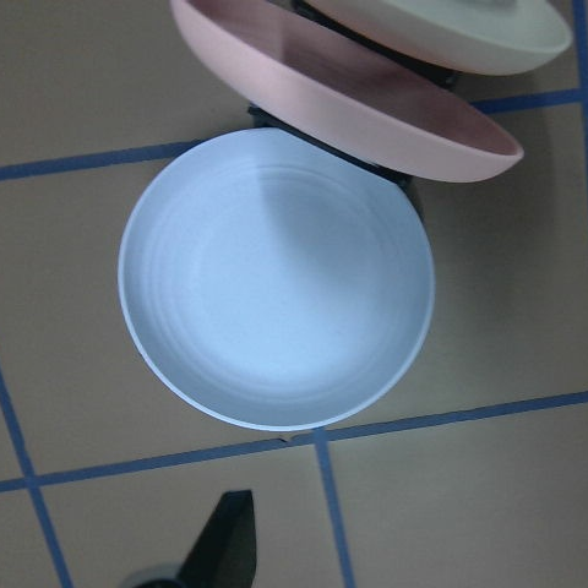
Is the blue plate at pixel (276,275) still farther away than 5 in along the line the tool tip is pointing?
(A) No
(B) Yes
B
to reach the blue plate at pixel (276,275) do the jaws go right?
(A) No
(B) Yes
A
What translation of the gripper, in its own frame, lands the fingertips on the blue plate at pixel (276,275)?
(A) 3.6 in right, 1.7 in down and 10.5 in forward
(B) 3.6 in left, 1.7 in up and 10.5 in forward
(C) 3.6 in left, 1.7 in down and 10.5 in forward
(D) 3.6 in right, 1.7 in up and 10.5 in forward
B
